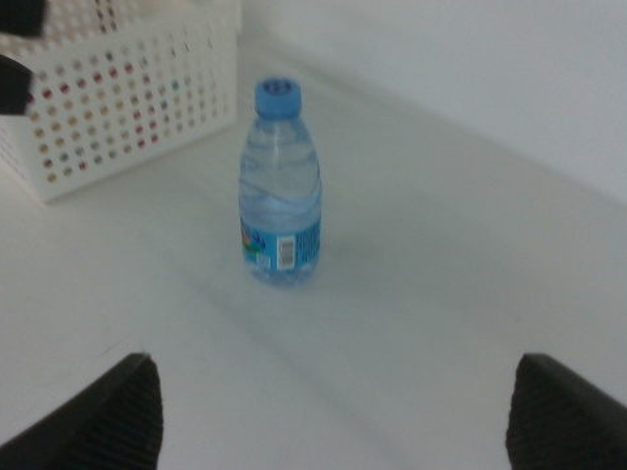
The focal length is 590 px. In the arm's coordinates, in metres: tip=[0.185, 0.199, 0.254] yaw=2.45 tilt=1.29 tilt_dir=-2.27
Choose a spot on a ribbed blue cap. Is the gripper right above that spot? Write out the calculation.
Ribbed blue cap: pixel (277, 92)
Spot straight below the gripper: below the image
Error right in the image ≈ -0.026 m
Error up in the image ≈ 0.294 m
Image right, in the arm's axes = (cos(yaw), sin(yaw)) = (cos(2.45), sin(2.45)) = (-0.770, 0.638)
Image up, in the arm's axes = (-sin(yaw), cos(yaw)) = (-0.638, -0.770)
Move = error right × image right + error up × image up = -0.026 × (-0.770, 0.638) + 0.294 × (-0.638, -0.770) = (-0.168, -0.243) m
Goal = tip + move = (0.185, 0.199) + (-0.168, -0.243) = (0.017, -0.044) m
Length of the move = √((-0.168)² + (-0.243)²) = 0.295 m
Lined up (within 0.02 m)? 0.295 ≥ 0.02, so no
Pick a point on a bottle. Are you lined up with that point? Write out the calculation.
Bottle: pixel (280, 187)
Spot straight below the gripper: below the image
Error right in the image ≈ -0.023 m
Error up in the image ≈ 0.282 m
Image right, in the arm's axes = (cos(yaw), sin(yaw)) = (cos(2.45), sin(2.45)) = (-0.770, 0.638)
Image up, in the arm's axes = (-sin(yaw), cos(yaw)) = (-0.638, -0.770)
Move = error right × image right + error up × image up = -0.023 × (-0.770, 0.638) + 0.282 × (-0.638, -0.770) = (-0.162, -0.232) m
Goal = tip + move = (0.185, 0.199) + (-0.162, -0.232) = (0.023, -0.033) m
Length of the move = √((-0.162)² + (-0.232)²) = 0.283 m
Lined up (within 0.02 m)? 0.283 ≥ 0.02, so no
